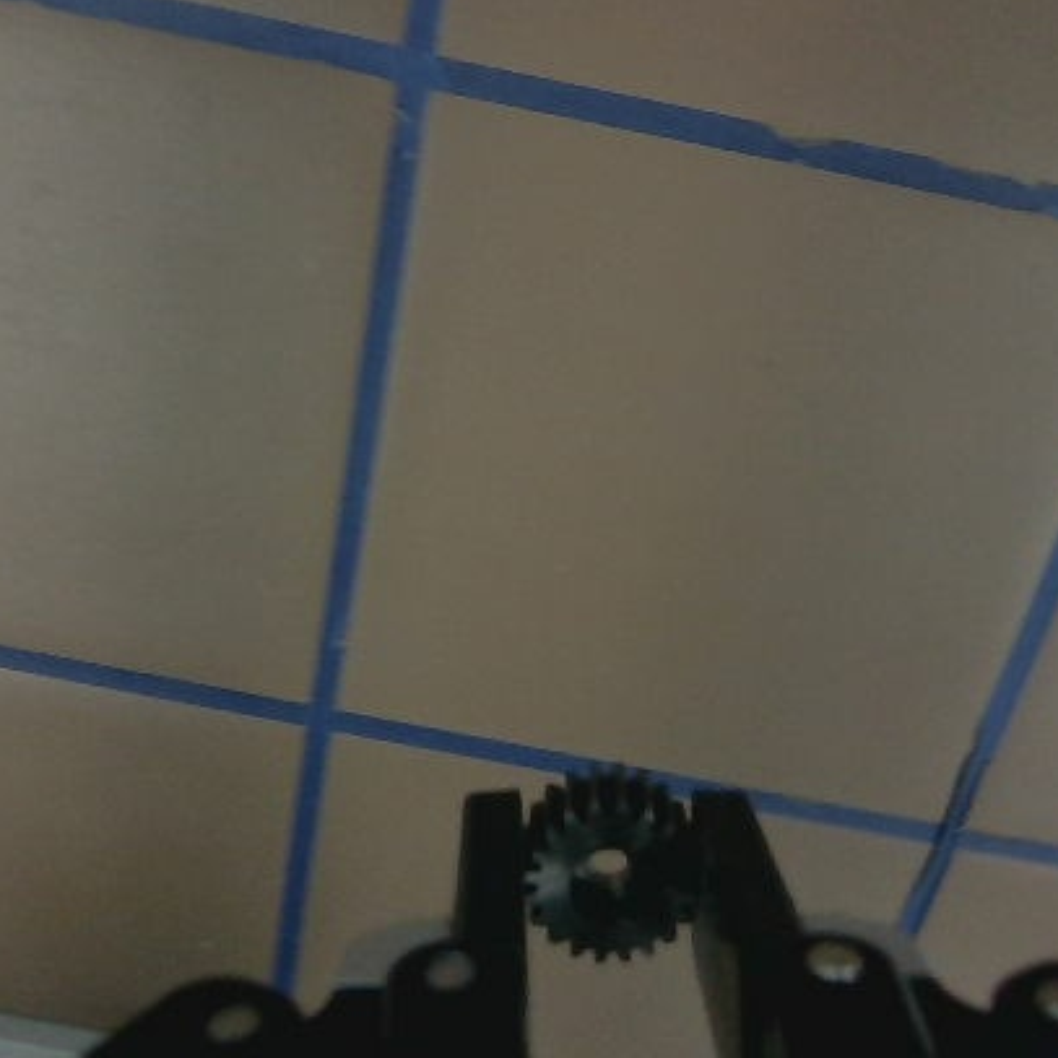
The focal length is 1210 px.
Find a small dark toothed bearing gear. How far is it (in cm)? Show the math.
Position in the image: (606, 882)
Edge pixels: (602, 773), (611, 952)
Size in pixels = sqrt((611 - 602)^2 + (952 - 773)^2) = 179 px
True size ≈ 2.2 cm
Distance from the camera = focal length * true size / size in pixels = 1210 * 2.2 / 179 = 14.9 cm
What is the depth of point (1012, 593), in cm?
43.0
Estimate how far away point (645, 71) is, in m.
0.365
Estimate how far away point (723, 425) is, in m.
0.410
